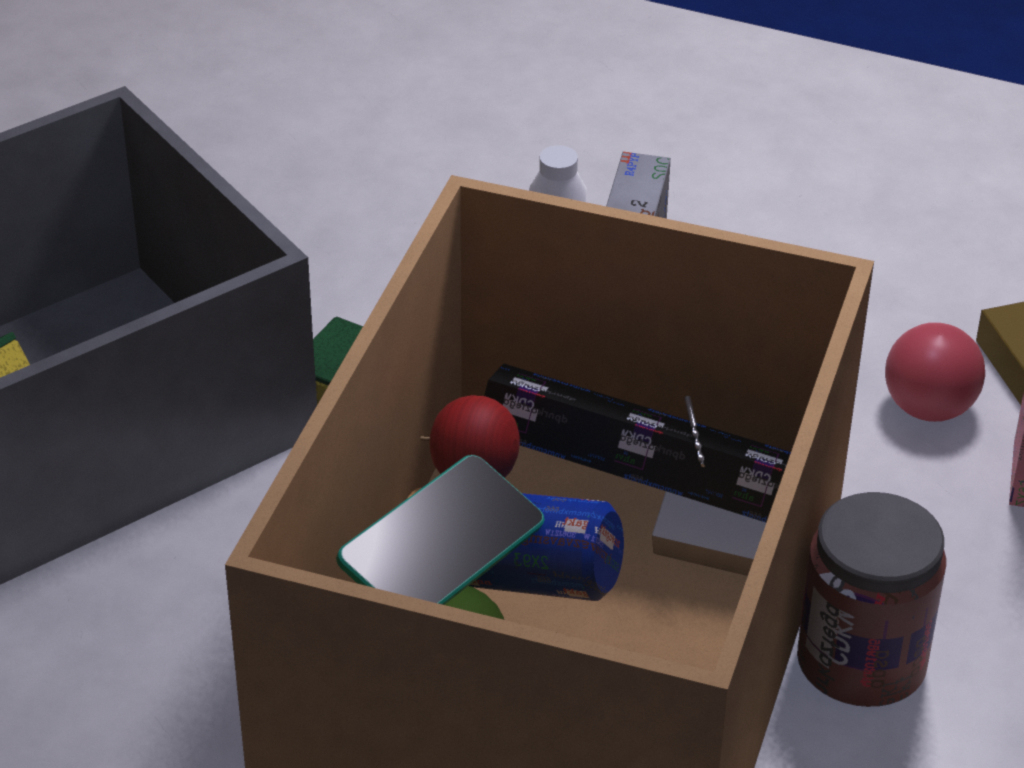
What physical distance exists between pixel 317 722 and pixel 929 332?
0.589 meters

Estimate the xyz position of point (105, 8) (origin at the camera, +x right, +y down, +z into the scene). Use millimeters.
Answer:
(-378, -350, 2234)

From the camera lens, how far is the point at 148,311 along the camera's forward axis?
1.900m

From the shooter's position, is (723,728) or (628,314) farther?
(628,314)

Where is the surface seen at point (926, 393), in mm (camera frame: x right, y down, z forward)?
(306, 7, 1771)

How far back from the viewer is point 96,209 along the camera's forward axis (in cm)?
187.9

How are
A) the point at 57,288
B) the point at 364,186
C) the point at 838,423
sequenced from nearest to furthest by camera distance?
the point at 838,423 → the point at 57,288 → the point at 364,186

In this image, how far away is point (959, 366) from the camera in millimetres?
1767

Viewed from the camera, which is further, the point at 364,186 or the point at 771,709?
the point at 364,186

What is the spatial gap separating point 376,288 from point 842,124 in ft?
1.515

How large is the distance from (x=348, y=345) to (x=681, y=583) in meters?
0.329

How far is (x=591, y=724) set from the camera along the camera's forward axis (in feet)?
4.520

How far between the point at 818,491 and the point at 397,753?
1.101ft

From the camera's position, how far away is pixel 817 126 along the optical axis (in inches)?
82.81

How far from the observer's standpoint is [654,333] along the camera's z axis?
1.696 metres

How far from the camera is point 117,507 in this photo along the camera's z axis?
1708 mm

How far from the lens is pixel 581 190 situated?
189.5cm
